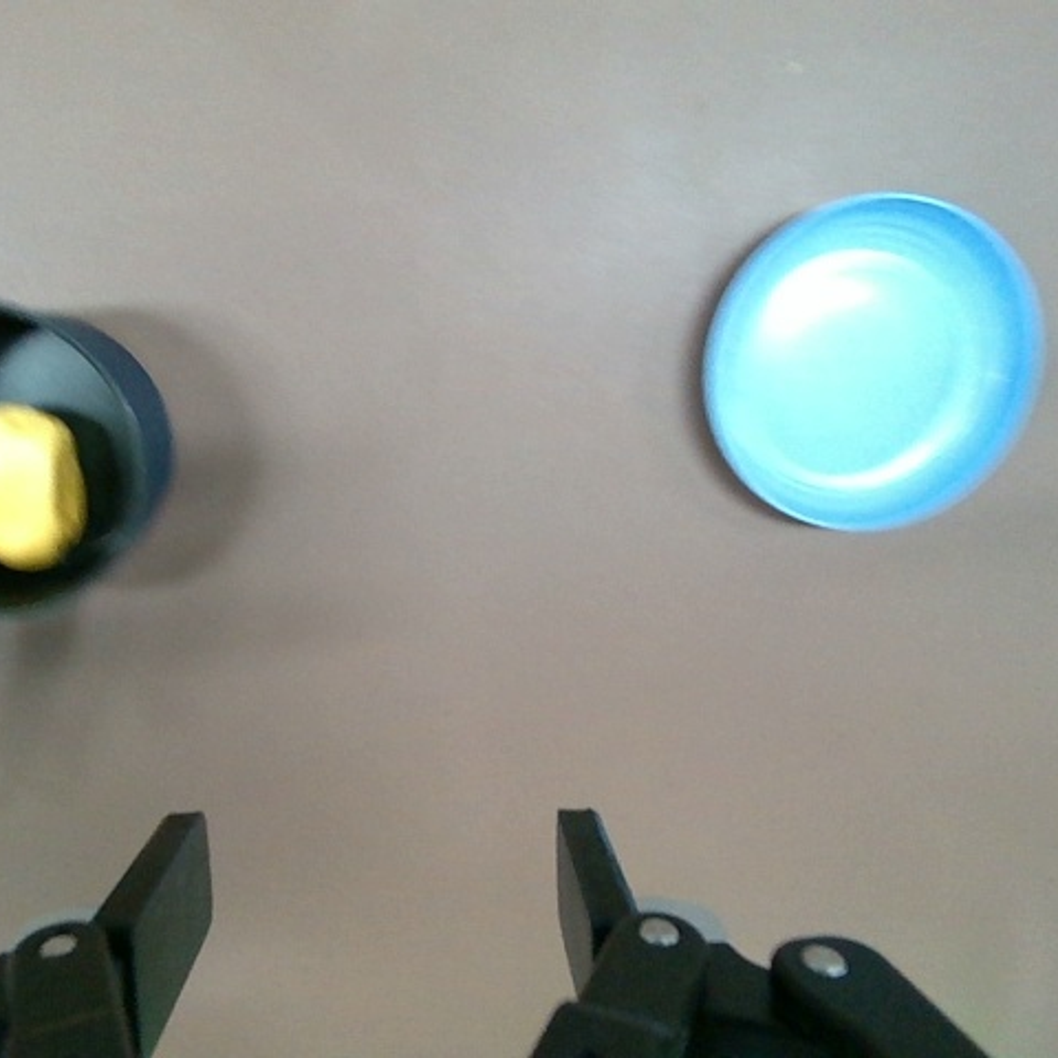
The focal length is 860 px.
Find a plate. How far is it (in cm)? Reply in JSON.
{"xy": [876, 340], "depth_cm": 51.9}
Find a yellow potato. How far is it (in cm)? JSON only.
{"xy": [23, 457], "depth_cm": 47.7}
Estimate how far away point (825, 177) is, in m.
0.501
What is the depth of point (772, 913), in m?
0.612
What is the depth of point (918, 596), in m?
0.560
